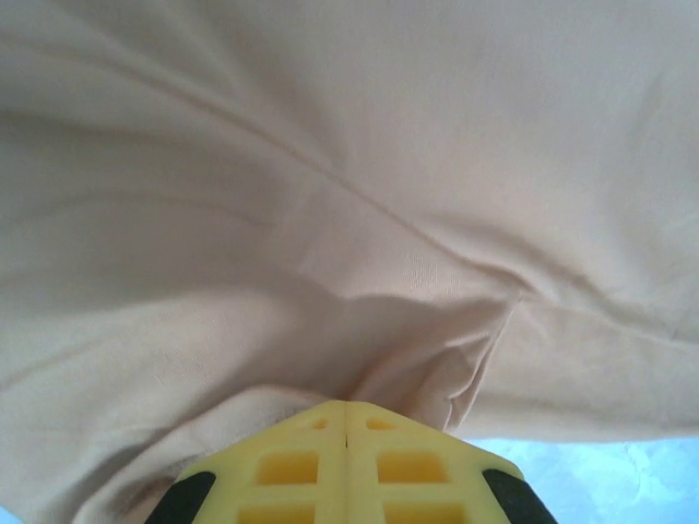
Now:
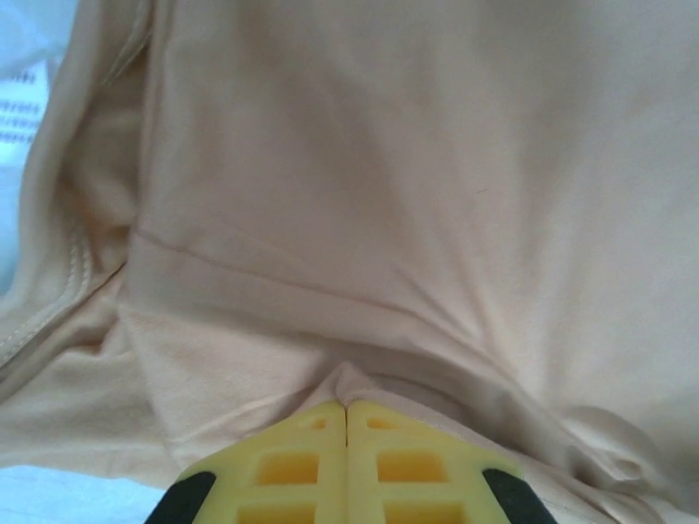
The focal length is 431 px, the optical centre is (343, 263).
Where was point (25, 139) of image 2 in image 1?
out of view
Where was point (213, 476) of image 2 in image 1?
on the gripper
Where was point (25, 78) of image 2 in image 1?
out of view
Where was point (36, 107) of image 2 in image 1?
out of view
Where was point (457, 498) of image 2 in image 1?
on the gripper
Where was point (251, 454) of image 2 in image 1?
on the gripper
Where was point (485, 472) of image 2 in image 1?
on the gripper
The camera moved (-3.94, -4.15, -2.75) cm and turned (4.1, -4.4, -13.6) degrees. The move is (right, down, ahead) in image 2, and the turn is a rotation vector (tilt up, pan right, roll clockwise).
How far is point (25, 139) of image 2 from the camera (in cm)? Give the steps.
Match in image 1: out of view, so can't triangulate
Depth ≈ 9.0 cm
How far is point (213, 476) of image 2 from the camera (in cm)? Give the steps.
Match in image 1: it moves with the camera, so can't triangulate
Depth ≈ 6.2 cm
